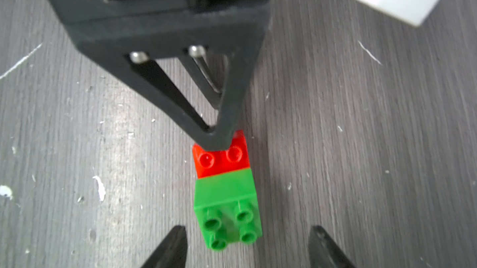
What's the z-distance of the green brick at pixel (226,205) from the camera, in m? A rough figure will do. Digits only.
0.11
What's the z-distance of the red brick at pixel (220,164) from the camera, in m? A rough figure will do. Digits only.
0.13
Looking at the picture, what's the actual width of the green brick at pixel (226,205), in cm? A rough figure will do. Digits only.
3
